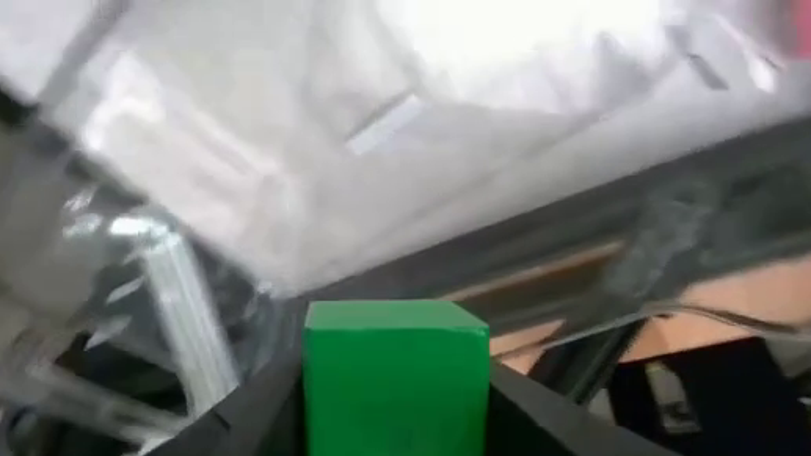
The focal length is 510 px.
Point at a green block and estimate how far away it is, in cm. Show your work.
Pixel: (396, 403)
Edges: (305, 405), (487, 405)
Apparent size = 487 - 305 = 182 px
Real size: about 2.9 cm
Distance from the camera = focal length * real size / apparent size = 510 * 2.9 / 182 = 8.1 cm
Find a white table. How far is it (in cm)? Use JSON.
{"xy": [466, 94], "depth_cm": 20.4}
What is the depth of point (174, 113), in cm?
22.0
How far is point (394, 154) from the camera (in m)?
0.23
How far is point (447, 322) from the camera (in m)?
0.09
